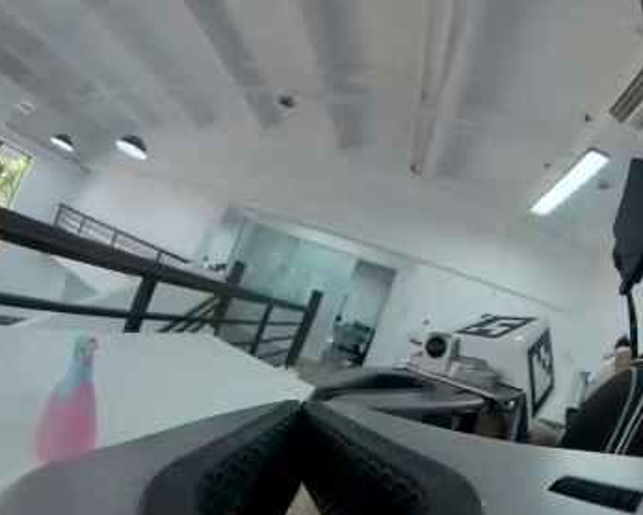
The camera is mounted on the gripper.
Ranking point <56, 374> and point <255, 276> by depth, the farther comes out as point <255, 276>.
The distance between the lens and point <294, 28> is 9.4 feet.
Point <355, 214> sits 15.2 feet from the camera.
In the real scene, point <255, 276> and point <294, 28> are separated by 17.1 feet, point to point.
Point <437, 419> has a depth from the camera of 0.6 feet.
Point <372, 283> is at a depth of 21.2 feet.
